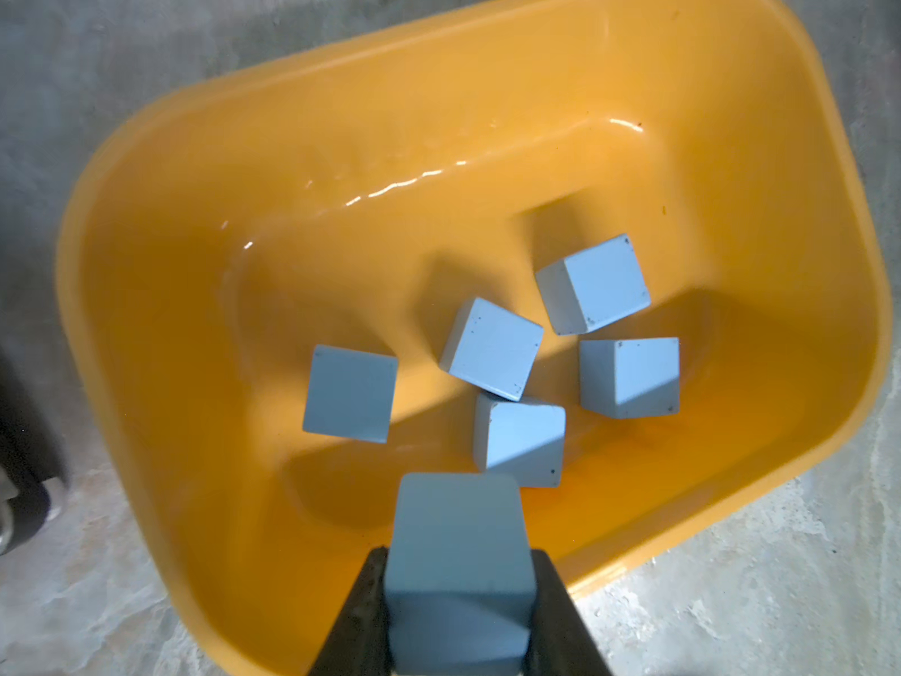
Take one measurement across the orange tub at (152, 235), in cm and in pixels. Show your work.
Actual size ≈ 25.4 cm
Edge pixels: (99, 424), (866, 202)
Size in the image = √((866 - 99)² + (424 - 202)²) = 798 px
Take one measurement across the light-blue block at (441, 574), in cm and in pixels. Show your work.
Actual size ≈ 3.2 cm
Edge pixels: (383, 573), (536, 576)
Size in the image = √((536 - 383)² + (576 - 573)²) = 153 px
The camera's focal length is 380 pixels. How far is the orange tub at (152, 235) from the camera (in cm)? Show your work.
Distance = focal length · actual size / size in the image = 380 · 25.4 / 798 = 12.1 cm
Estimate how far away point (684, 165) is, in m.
0.186
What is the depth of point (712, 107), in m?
0.165
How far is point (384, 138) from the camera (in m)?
0.144
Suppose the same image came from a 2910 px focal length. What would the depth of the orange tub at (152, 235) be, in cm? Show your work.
Distance = focal length · actual size / size in the image = 2910 · 25.4 / 798 = 92.6 cm
